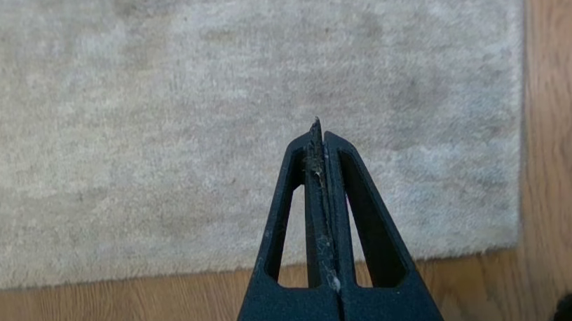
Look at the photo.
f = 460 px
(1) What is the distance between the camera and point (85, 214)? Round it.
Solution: Its depth is about 57 cm.
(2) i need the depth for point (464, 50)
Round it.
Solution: Approximately 52 cm.
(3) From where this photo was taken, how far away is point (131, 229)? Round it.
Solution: Looks like 56 cm.
